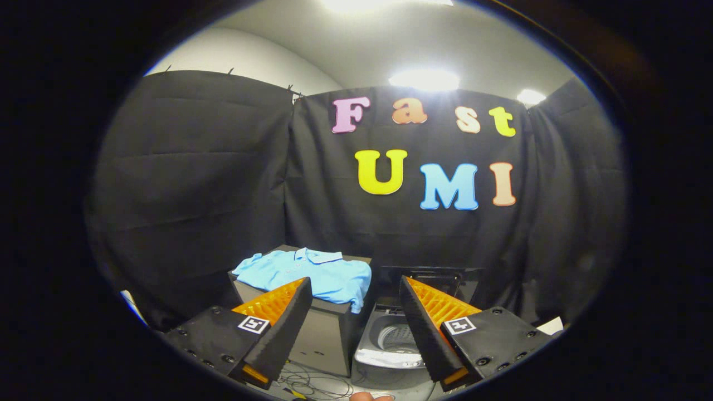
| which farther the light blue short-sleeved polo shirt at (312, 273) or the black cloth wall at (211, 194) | The black cloth wall. |
